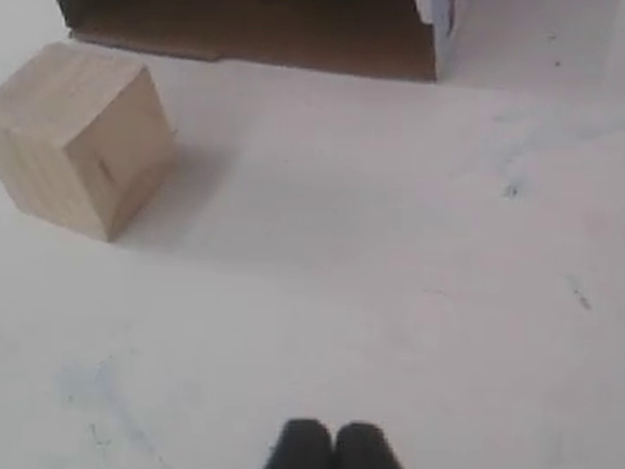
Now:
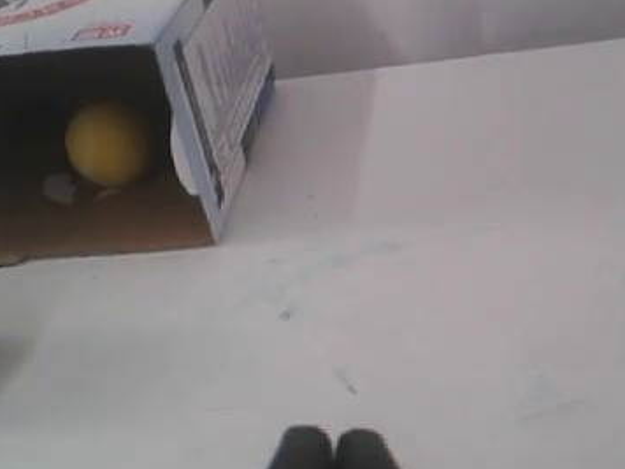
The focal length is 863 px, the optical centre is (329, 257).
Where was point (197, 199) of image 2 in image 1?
[430, 28]
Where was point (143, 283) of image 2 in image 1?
[352, 114]
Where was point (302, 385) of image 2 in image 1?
[528, 284]
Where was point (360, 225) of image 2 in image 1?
[611, 90]
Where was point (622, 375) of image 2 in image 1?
out of view
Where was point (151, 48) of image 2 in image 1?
out of view
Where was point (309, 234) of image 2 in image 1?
[548, 90]
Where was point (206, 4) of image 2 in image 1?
out of view
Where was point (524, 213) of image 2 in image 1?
out of view
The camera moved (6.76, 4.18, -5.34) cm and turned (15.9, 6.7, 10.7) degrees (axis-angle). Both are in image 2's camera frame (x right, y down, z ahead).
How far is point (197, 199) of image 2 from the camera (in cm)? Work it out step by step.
In image 1: (430, 28)
Lens distortion: small
With the camera's turn undone = (430, 28) rotated by (-15.9, -6.7, -10.7) degrees = (306, 267)
Parallax in x = 306 - 197 = 109 px
Pixels from centre = 306 - 329 = -23 px
Depth = (focal length × move right - pixels from centre × move ahead) / parallax = (863 × 6.76 - (-23) × (-5.34)) / 109 = (5833.88 - 122.82) / 109 = 5711.06 / 109 = 52.4 cm
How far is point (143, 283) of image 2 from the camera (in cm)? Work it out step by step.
In image 1: (352, 114)
Lens distortion: small
With the camera's turn undone = (352, 114) rotated by (-15.9, -6.7, -10.7) degrees = (246, 362)
Parallax in x = 246 - 143 = 103 px
Pixels from centre = 246 - 329 = -83 px
Depth = (focal length × move right - pixels from centre × move ahead) / parallax = (863 × 6.76 - (-83) × (-5.34)) / 103 = (5833.88 - 443.22) / 103 = 5390.66 / 103 = 52.3 cm
